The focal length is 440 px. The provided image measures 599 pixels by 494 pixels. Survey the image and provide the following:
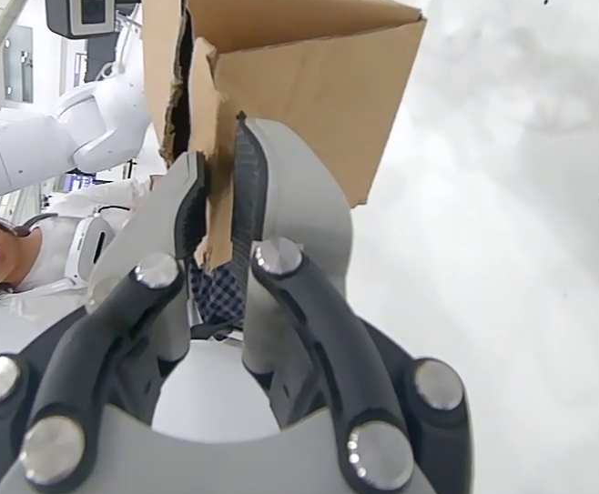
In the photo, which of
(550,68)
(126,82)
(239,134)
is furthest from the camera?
(126,82)

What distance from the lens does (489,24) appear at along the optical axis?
0.292 metres

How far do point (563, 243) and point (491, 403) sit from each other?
119 millimetres

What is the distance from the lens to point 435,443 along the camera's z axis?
0.237 feet

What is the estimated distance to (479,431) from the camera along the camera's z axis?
329mm

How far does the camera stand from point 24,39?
4742 millimetres

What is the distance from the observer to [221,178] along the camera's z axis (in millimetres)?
128

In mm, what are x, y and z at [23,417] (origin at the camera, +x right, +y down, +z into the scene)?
(-43, 27, 67)

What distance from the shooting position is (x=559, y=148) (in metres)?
0.262

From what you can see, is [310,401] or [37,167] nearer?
[310,401]

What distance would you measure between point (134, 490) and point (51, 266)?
994 mm

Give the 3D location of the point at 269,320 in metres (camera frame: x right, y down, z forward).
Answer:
(-0.007, 0.014, 0.089)

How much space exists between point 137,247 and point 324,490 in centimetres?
5.7

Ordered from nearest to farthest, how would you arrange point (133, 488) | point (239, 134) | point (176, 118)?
1. point (133, 488)
2. point (239, 134)
3. point (176, 118)

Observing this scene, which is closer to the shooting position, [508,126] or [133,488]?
[133,488]

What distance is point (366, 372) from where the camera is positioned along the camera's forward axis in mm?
74

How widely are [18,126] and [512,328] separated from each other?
1.735 ft

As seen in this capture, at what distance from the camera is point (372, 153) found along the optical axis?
17.9cm

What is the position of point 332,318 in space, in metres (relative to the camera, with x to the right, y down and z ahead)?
(0.005, 0.012, 0.080)

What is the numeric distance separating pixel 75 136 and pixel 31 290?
1.808ft

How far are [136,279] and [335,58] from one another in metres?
0.097

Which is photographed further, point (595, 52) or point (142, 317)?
point (595, 52)

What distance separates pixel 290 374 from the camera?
8.9 centimetres
